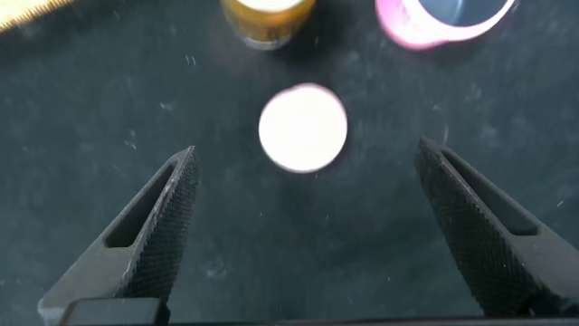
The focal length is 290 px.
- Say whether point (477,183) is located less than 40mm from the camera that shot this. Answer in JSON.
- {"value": false}
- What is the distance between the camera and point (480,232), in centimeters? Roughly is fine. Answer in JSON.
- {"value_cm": 8}
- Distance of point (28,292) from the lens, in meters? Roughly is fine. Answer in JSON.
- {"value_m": 0.26}
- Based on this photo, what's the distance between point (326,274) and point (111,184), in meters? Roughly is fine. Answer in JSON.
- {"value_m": 0.21}
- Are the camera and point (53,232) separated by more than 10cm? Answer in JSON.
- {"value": true}
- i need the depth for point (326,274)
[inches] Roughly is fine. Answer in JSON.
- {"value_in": 11}
